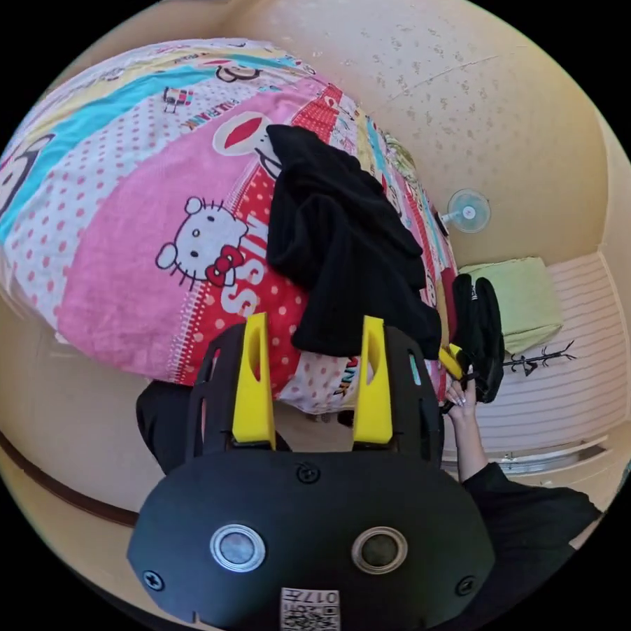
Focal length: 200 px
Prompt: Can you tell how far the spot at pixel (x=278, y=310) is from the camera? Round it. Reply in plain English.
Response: The camera is 7 in from the spot at pixel (x=278, y=310).

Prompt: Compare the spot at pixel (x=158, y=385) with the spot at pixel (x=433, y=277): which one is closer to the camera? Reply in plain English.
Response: The spot at pixel (x=158, y=385), it seems.

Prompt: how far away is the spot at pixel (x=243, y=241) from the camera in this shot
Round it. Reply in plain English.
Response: Close to 6 in.

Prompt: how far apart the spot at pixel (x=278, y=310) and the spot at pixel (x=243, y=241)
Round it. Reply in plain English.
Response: About 3 in, straight-line.

